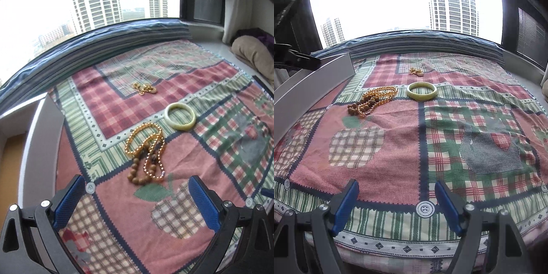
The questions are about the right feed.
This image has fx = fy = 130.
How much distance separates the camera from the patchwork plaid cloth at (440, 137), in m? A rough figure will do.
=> 0.22 metres
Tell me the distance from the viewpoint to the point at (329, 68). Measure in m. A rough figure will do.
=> 0.33 metres
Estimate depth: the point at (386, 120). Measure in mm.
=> 246 millimetres
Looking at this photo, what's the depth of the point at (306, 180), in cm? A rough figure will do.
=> 16 centimetres
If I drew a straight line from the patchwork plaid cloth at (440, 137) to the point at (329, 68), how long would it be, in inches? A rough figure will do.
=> 16 inches
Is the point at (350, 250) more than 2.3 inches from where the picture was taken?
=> yes
